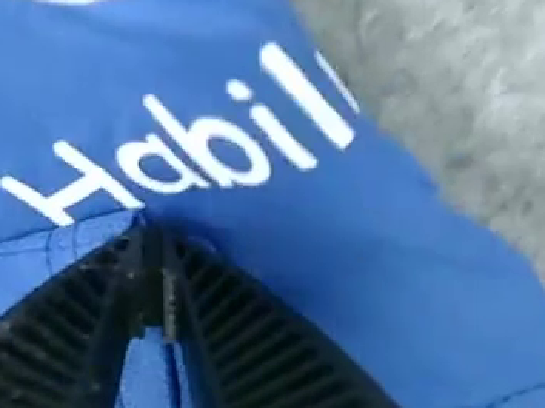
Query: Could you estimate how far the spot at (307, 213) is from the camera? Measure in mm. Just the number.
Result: 131
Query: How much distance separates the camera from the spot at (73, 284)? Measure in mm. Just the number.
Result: 113
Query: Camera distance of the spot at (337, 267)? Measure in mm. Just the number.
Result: 137
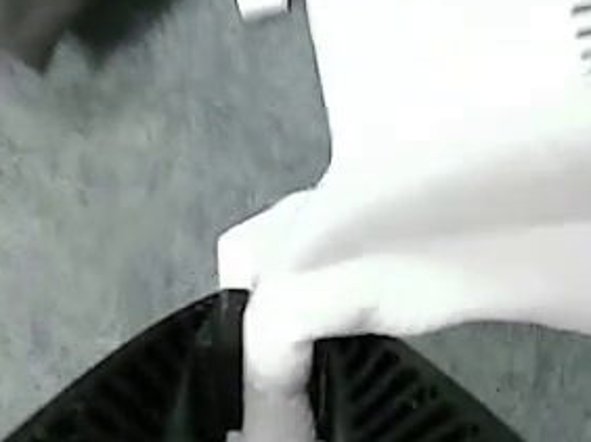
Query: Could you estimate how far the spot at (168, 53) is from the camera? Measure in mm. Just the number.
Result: 281
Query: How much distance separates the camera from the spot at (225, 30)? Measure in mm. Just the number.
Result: 277
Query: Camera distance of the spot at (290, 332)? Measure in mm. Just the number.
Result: 126
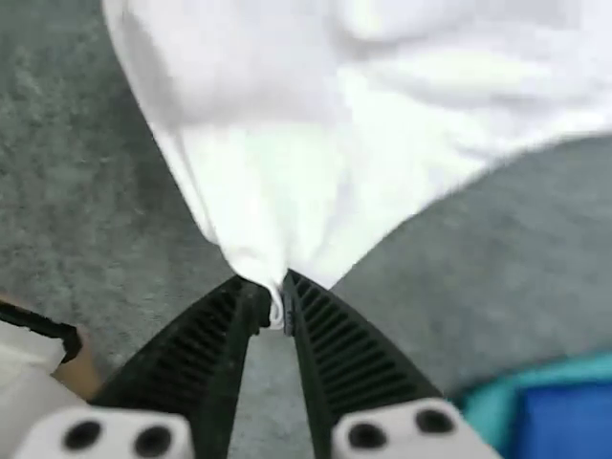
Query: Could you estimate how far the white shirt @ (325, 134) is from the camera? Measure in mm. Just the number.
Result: 165
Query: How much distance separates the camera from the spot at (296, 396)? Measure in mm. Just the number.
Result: 238
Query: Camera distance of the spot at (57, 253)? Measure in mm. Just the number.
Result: 197
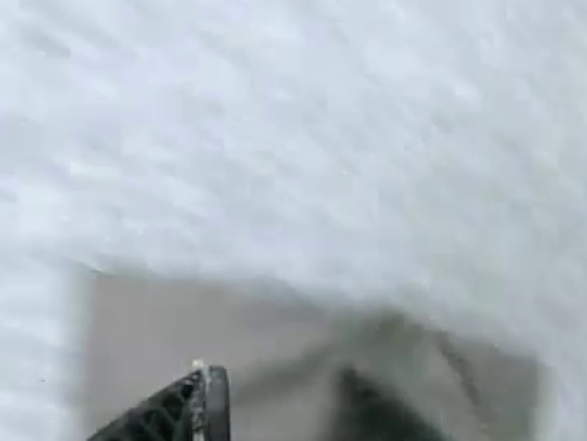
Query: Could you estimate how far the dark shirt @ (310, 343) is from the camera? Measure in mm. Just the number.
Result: 287
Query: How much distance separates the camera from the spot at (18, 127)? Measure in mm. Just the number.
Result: 279
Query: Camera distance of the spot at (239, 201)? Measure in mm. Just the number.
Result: 287
